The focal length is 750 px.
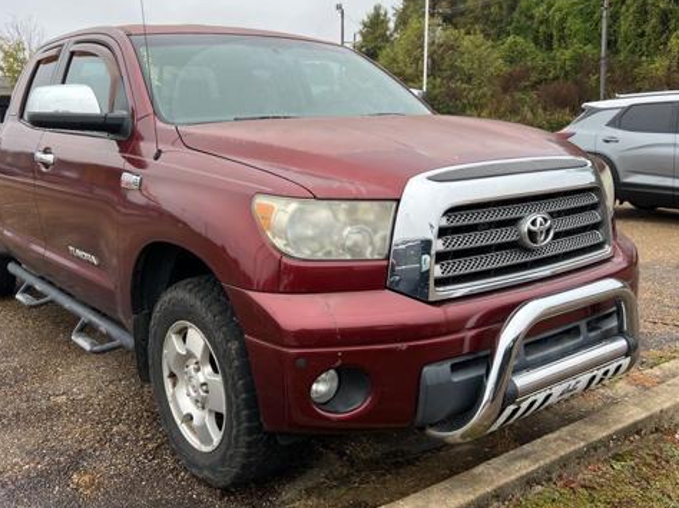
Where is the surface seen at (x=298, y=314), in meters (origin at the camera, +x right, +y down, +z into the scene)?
(-0.13, 0.18, 2.32)

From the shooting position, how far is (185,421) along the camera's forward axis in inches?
115

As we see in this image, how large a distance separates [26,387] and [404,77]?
39853 mm

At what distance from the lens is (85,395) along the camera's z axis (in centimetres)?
378

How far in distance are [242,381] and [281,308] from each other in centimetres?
34

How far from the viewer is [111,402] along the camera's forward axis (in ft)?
12.1

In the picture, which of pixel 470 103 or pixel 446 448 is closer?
pixel 446 448

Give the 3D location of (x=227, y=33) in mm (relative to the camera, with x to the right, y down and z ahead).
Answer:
(-586, -1149, 3872)

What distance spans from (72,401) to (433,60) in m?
40.4

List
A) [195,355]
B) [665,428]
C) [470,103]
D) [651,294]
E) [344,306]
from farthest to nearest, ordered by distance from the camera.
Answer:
[470,103], [651,294], [665,428], [195,355], [344,306]

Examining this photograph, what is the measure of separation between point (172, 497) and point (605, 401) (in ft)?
6.60

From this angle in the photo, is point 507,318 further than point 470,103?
No

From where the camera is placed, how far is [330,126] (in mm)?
3085

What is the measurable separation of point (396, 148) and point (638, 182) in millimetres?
7290

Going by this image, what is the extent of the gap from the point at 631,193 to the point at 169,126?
7.56m

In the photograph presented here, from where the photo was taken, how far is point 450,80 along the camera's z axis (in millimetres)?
42425

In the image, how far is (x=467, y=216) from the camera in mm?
2481

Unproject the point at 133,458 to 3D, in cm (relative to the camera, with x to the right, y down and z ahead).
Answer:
(-86, 85, 312)

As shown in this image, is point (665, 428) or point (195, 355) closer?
point (195, 355)

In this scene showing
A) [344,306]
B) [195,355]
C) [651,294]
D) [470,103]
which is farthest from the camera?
[470,103]

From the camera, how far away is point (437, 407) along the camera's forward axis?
2417 mm

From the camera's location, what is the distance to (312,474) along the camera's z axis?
298cm

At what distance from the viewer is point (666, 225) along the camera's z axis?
9.13 m
